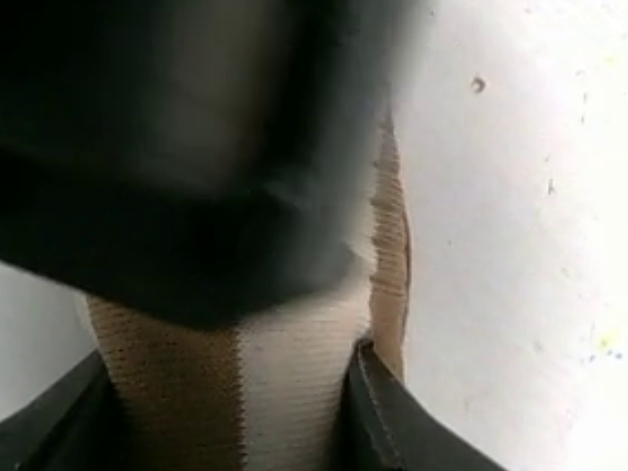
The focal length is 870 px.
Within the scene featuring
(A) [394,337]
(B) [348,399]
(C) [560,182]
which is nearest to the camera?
(B) [348,399]

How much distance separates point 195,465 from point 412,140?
7.8cm

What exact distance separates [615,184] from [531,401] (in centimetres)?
4.7

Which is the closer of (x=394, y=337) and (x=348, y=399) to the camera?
(x=348, y=399)

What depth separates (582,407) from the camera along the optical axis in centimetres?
17.5

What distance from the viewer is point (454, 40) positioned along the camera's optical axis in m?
0.169

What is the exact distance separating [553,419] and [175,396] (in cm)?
8.8

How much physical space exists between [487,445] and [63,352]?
0.271 ft

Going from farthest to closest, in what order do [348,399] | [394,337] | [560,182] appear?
[560,182], [394,337], [348,399]

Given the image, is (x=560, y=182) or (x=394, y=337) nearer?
(x=394, y=337)

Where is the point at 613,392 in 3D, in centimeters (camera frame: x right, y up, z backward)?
(6.0, -3.2, -17.7)

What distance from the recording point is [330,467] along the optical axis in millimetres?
124

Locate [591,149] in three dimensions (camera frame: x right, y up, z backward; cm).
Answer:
(5.5, 1.7, -17.6)

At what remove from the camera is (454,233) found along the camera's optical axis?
168 mm

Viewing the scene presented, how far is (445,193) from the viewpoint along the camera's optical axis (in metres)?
0.168

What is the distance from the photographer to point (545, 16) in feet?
0.571

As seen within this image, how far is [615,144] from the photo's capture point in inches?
7.01

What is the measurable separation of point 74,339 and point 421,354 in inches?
2.54

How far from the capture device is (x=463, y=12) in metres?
0.169

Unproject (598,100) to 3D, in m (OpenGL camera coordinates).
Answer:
(0.057, 0.027, -0.177)

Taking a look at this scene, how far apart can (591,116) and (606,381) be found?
0.053 metres

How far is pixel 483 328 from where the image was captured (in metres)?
0.170
